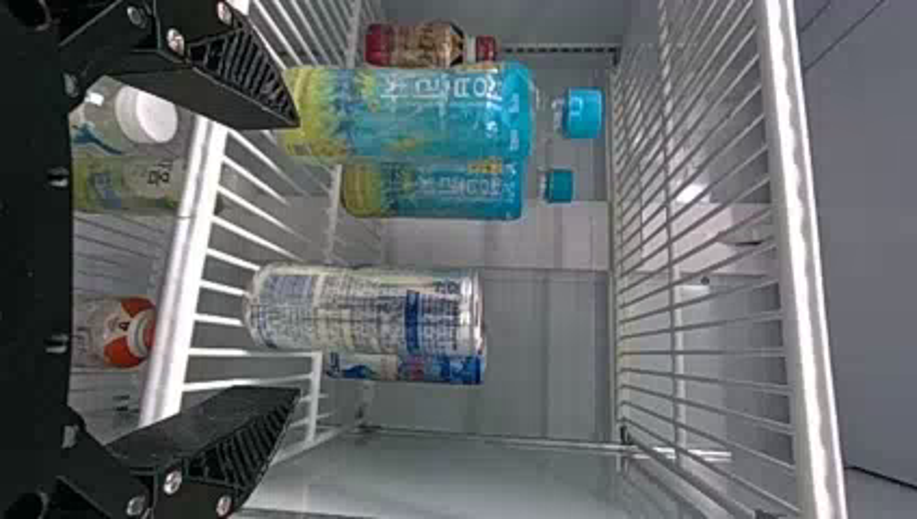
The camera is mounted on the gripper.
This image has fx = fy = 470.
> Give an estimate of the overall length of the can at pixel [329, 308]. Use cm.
Roughly 13.4 centimeters at its longest.
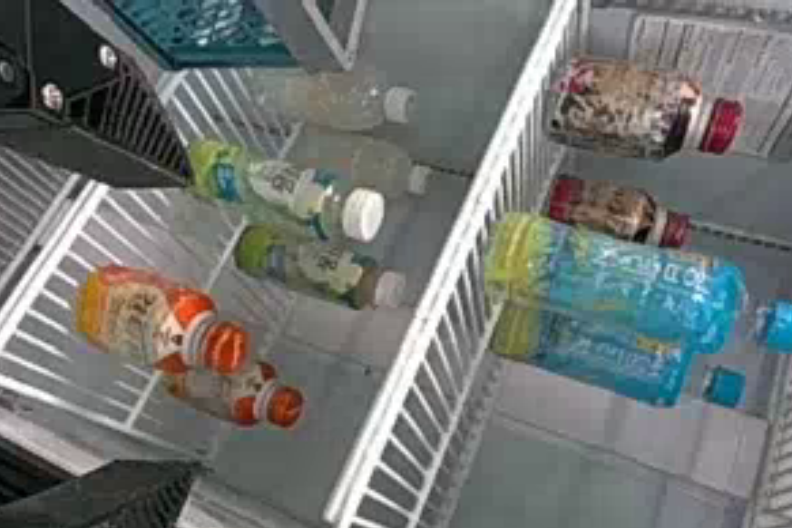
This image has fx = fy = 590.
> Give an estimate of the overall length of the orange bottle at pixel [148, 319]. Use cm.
Roughly 13.8 centimeters at its longest.
